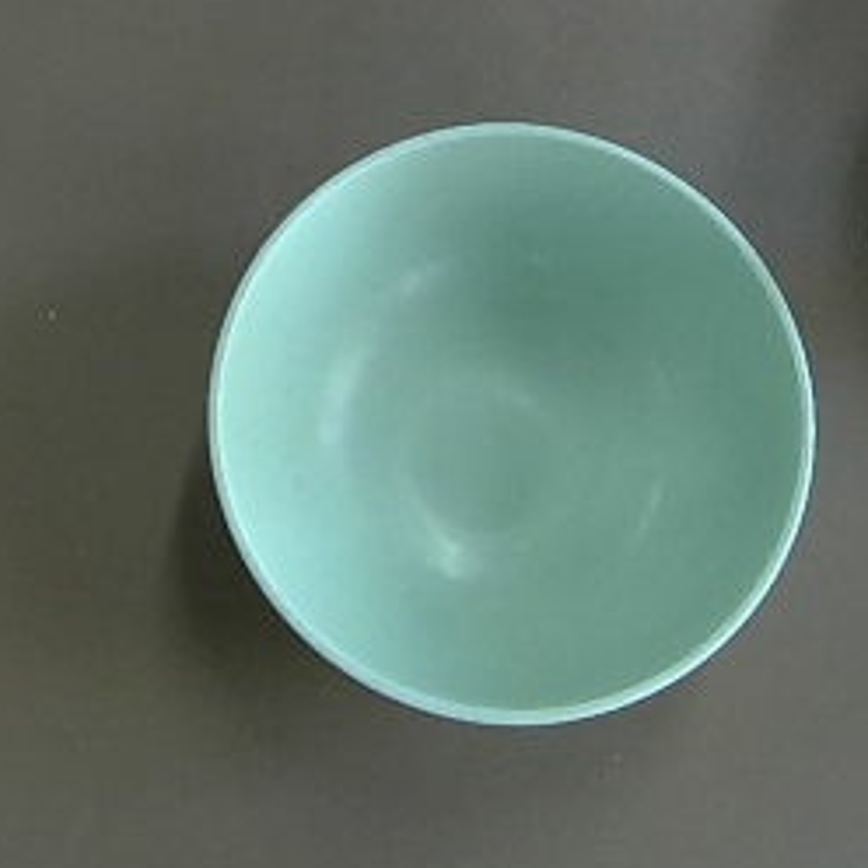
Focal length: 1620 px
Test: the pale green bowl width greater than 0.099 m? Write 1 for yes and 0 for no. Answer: 1
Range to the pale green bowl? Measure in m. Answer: 0.405 m.
